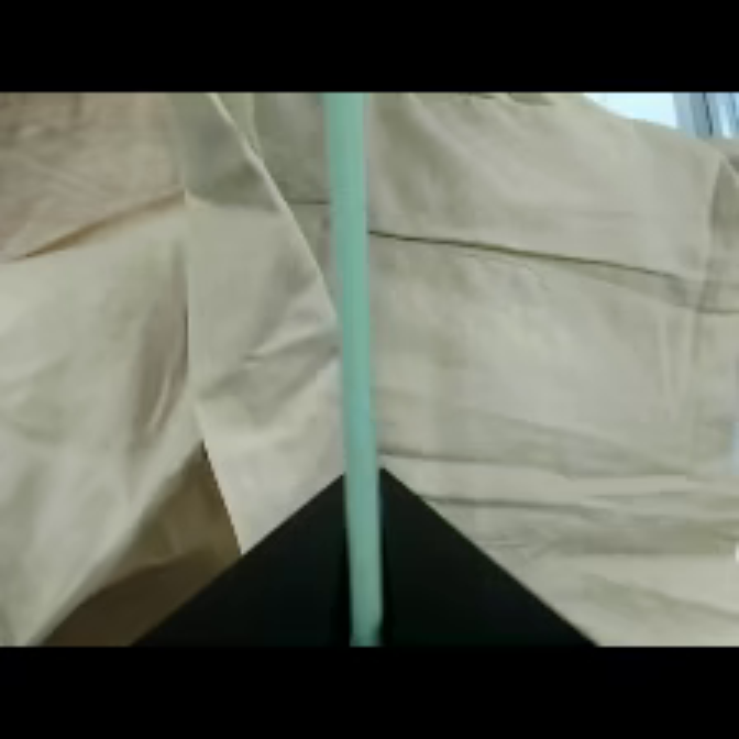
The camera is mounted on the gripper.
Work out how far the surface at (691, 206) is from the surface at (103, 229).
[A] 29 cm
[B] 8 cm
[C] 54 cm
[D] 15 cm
[A]

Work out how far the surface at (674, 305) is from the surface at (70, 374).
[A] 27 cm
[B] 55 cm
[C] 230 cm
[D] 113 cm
[A]

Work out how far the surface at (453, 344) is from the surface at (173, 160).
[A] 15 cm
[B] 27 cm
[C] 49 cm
[A]

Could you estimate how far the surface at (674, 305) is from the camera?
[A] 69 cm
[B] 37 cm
[B]

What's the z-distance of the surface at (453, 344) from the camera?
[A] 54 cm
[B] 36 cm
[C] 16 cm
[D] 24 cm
[B]

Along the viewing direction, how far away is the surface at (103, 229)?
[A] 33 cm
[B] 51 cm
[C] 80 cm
[A]

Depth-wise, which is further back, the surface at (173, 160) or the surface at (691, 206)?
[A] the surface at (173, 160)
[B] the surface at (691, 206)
[B]

